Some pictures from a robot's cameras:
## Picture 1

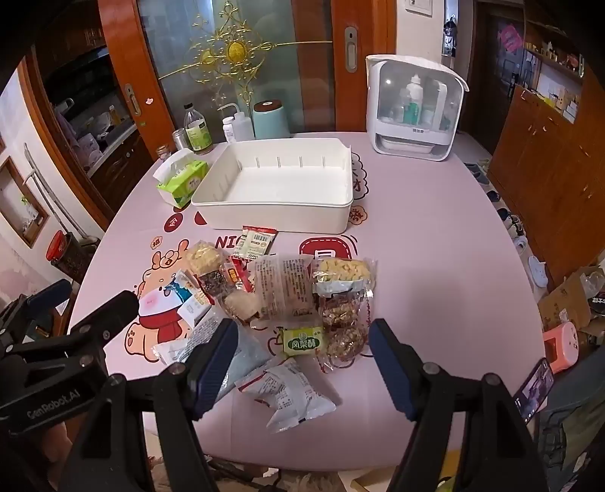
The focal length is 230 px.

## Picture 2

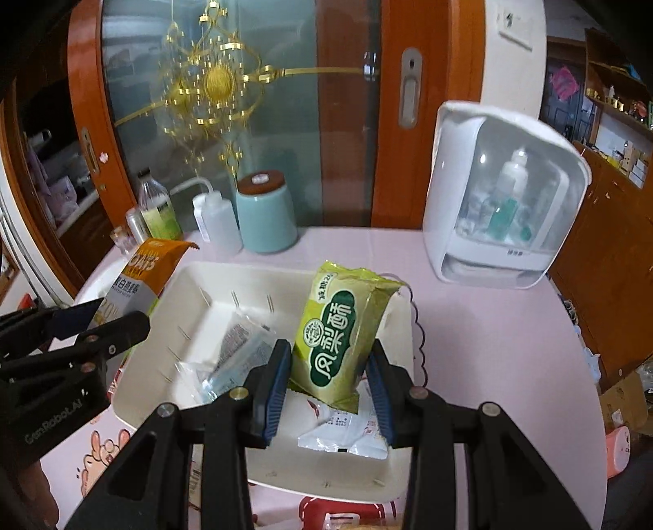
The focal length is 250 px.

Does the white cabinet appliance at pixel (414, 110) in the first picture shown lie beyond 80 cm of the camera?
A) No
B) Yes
A)
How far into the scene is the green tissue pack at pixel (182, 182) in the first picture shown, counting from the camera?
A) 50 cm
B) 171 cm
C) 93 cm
A)
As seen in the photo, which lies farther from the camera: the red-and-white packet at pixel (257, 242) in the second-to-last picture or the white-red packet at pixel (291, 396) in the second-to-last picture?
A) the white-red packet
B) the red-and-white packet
B)
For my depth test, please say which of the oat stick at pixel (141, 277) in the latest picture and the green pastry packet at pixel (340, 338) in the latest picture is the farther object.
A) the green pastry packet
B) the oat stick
B)
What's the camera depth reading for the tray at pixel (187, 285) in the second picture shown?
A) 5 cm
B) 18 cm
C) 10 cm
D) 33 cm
D)
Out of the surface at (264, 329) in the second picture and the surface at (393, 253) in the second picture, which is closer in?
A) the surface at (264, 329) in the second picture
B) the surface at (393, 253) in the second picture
A)
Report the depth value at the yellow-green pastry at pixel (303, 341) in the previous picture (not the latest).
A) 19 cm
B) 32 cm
B)
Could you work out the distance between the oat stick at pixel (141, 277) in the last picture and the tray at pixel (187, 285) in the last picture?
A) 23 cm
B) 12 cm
A)
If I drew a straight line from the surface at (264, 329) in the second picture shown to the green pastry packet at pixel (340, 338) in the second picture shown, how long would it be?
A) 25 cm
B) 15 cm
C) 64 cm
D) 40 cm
A)
